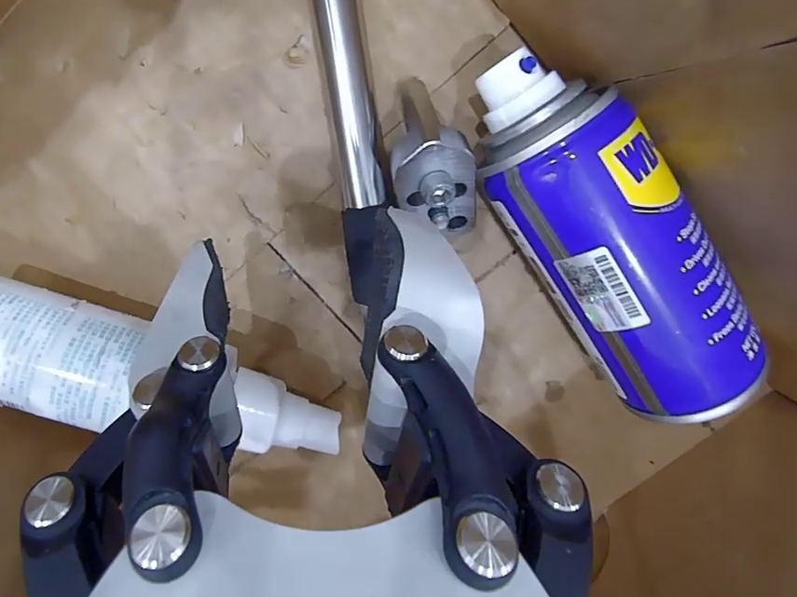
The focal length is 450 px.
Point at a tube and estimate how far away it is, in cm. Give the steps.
Pixel: (337, 36)
Edges: (314, 36), (360, 28)
Apparent span = sqrt((360 - 314)^2 + (36 - 28)^2) = 47 px
Actual span: about 1.5 cm
Distance from the camera = focal length * actual span / apparent span = 450 * 1.5 / 47 = 14.4 cm
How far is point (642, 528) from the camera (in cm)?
16.3
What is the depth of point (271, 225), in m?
0.16
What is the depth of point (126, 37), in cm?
14.5
